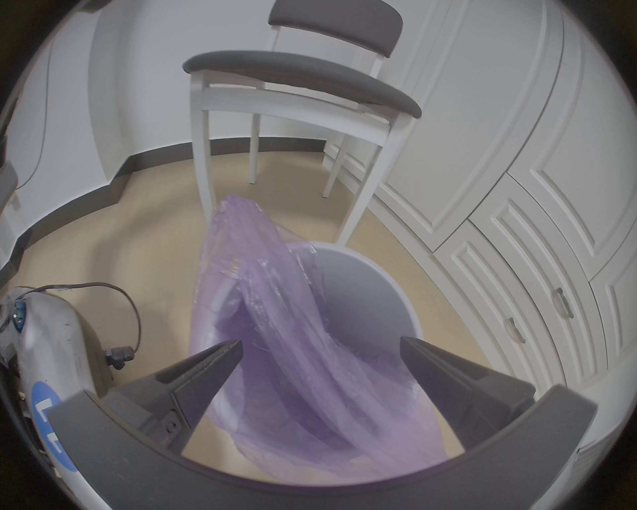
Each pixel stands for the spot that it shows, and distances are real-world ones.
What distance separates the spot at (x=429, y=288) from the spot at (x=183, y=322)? 0.757 m
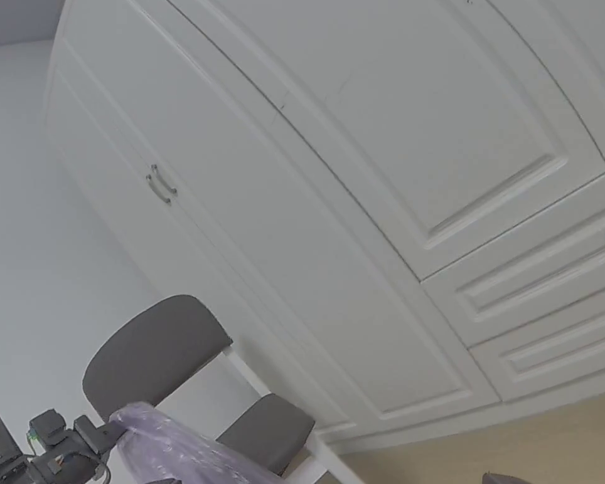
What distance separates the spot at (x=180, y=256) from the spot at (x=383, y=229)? 0.636 m
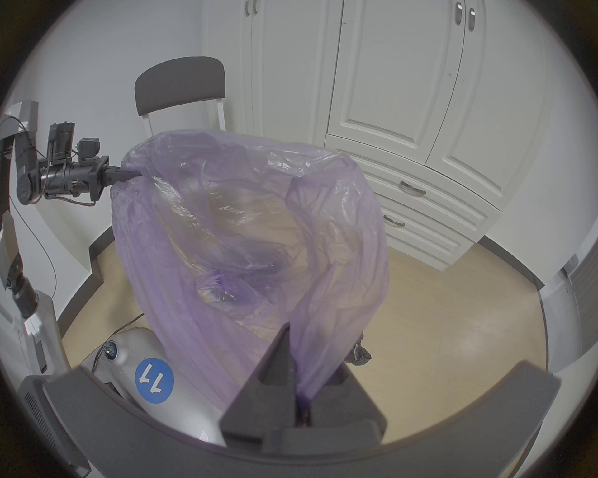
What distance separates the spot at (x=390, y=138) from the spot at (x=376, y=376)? 0.826 m
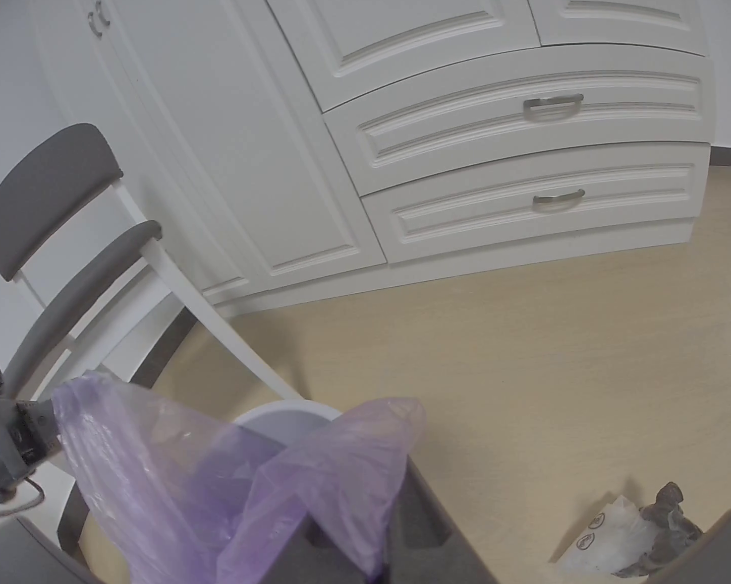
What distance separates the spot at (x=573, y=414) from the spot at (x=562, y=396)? 0.034 m
